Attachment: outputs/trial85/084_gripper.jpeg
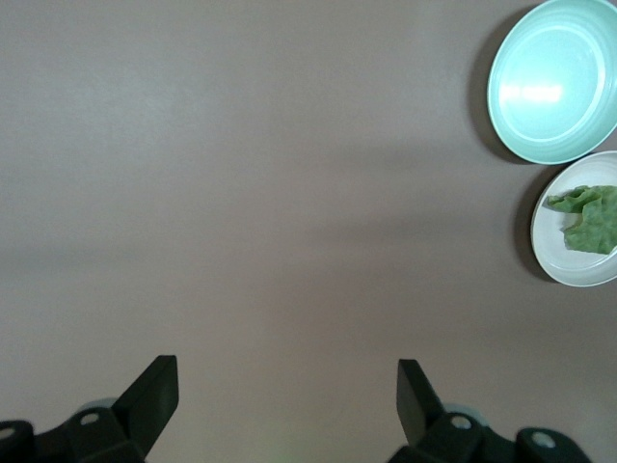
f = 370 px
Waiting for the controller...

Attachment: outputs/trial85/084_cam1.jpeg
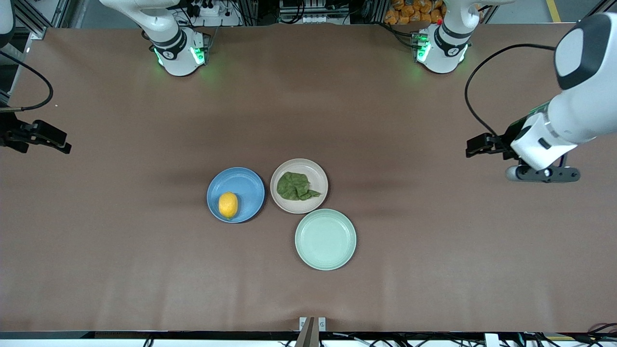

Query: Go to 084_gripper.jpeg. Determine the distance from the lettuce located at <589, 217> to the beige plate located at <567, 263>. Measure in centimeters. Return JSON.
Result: {"answer_cm": 7.8}
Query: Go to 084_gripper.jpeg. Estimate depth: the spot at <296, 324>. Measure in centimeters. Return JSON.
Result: {"answer_cm": 55.0}
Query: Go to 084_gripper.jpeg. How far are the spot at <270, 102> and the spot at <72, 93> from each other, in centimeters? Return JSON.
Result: {"answer_cm": 23.2}
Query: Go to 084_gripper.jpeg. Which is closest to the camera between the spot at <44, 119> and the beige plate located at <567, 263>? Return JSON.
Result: {"answer": "spot at <44, 119>"}
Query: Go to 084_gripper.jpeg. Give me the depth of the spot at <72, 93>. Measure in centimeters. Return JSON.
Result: {"answer_cm": 43.7}
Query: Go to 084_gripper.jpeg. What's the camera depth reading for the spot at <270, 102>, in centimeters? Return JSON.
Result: {"answer_cm": 46.2}
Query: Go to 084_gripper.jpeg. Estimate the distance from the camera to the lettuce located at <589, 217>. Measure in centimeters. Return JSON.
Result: {"answer_cm": 52.2}
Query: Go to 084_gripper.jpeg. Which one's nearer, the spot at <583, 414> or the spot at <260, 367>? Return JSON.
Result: {"answer": "spot at <260, 367>"}
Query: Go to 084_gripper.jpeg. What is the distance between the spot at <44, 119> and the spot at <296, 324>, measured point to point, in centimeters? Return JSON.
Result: {"answer_cm": 41.5}
